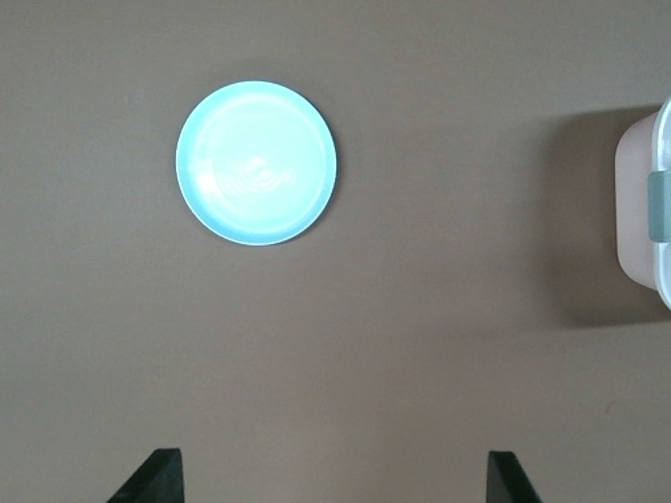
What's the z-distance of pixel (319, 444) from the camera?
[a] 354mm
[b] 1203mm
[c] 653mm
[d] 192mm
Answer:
c
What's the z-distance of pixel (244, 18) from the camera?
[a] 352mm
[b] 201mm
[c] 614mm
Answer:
c
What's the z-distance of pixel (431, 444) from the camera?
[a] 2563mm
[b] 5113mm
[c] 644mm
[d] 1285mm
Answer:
c
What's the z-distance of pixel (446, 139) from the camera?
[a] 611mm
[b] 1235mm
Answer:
a
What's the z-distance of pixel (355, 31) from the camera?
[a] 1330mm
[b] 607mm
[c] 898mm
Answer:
b
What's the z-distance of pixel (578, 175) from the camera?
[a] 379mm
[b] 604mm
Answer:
b
